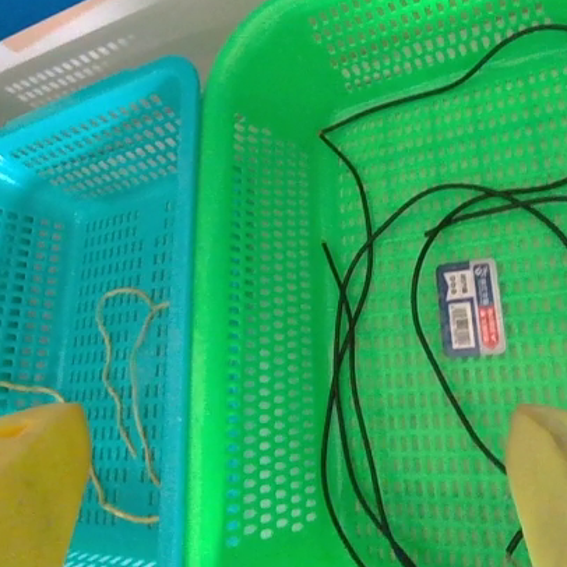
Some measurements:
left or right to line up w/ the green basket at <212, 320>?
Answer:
left
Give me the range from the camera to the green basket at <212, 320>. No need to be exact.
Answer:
0.30 metres
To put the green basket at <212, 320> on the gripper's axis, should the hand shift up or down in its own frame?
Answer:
down
